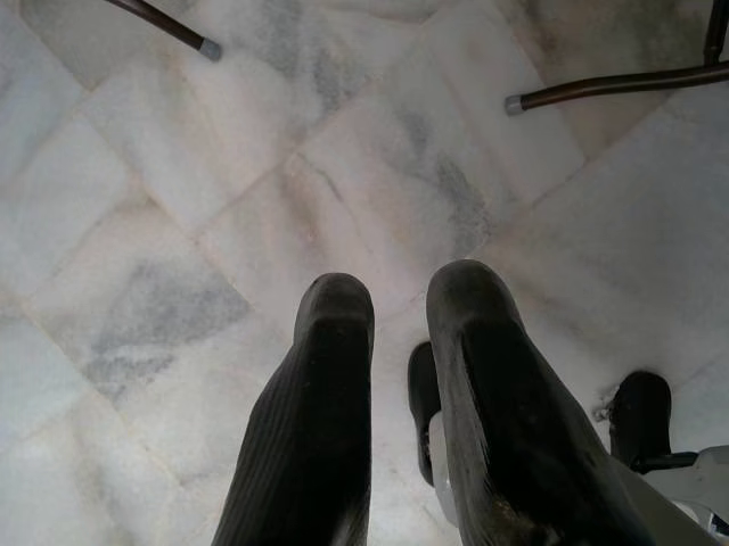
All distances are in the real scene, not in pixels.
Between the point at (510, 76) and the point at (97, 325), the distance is 70.1 centimeters.
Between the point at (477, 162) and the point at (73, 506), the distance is 76.4 centimeters.
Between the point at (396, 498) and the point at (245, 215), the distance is 45.6 centimeters.
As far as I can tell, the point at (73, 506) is 66.6 centimeters from the camera.
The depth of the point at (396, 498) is 65.1 centimeters.
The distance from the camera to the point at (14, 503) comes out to 67.0 centimeters.
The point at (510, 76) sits 66.4 centimeters from the camera.
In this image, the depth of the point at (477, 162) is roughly 66.1 centimeters.
